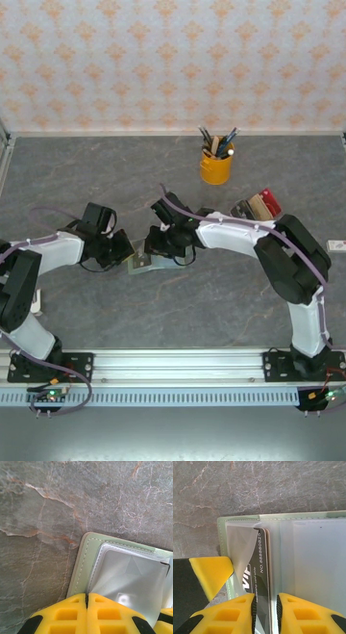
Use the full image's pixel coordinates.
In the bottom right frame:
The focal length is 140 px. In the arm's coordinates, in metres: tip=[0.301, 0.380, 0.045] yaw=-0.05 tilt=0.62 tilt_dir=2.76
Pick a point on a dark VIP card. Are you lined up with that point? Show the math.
Dark VIP card: at (259, 558)
Going straight down, the gripper lands at: (274, 591)
Gap right in the picture ≈ -0.014 m
Gap up in the picture ≈ 0.022 m
Picture right, in the arm's axes = (cos(yaw), sin(yaw)) = (cos(-0.05), sin(-0.05)) = (0.999, -0.050)
Picture up, in the arm's axes = (-sin(yaw), cos(yaw)) = (0.050, 0.999)
Move = gap right * picture right + gap up * picture up = -0.014 * (0.999, -0.050) + 0.022 * (0.050, 0.999) = (-0.013, 0.023) m
Goal = tip + move = (0.301, 0.380) + (-0.013, 0.023) = (0.288, 0.403) m
Distance to move = sqrt((-0.013)^2 + 0.023^2) = 0.026 m
Lined up (within 0.02 m)? 0.026 >= 0.02, so no
